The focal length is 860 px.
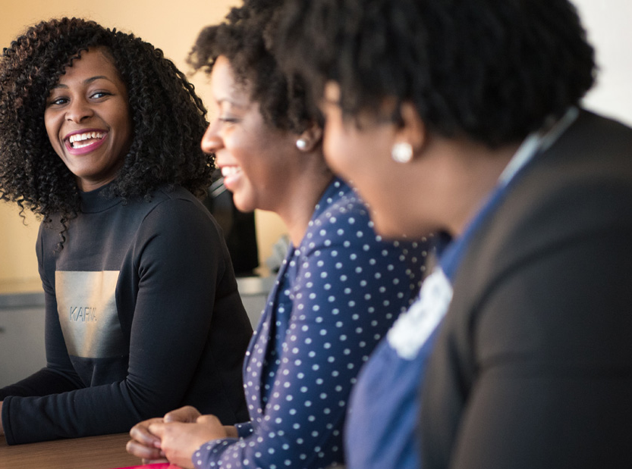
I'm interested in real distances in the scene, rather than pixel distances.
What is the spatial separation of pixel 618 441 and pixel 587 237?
0.41 feet

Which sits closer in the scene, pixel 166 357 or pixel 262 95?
pixel 262 95

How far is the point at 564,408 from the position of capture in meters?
0.52

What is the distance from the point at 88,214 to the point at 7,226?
6.40 ft

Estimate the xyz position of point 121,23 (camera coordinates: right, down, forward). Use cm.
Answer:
(-79, -86, 351)

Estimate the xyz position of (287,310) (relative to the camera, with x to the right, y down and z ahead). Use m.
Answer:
(-0.04, 0.10, 1.11)

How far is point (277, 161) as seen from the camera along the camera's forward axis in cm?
117

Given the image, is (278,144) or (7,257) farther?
(7,257)

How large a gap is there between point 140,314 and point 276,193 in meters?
0.46

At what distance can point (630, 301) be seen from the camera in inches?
20.8

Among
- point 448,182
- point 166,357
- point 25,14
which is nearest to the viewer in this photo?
point 448,182

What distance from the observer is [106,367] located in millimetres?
1705

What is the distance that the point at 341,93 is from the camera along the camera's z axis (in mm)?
661

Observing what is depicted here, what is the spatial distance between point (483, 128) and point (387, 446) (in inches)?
9.9

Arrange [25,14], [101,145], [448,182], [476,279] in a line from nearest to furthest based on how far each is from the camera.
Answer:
[476,279]
[448,182]
[101,145]
[25,14]

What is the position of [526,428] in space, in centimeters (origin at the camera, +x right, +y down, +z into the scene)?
(13, 12, 52)

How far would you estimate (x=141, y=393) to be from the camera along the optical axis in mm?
1498

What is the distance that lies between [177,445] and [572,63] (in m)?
0.76

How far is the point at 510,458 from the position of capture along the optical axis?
53cm

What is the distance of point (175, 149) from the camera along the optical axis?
177 centimetres

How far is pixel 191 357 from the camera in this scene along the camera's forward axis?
154 centimetres

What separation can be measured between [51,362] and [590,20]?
1725 mm
